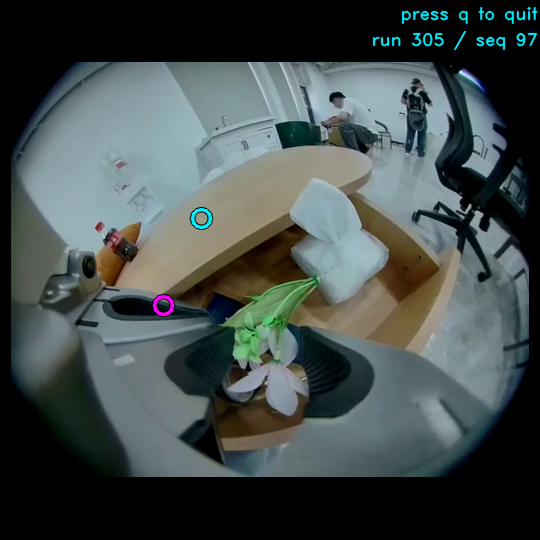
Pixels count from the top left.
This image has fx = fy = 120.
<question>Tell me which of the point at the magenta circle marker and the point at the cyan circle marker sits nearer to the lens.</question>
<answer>the point at the magenta circle marker</answer>
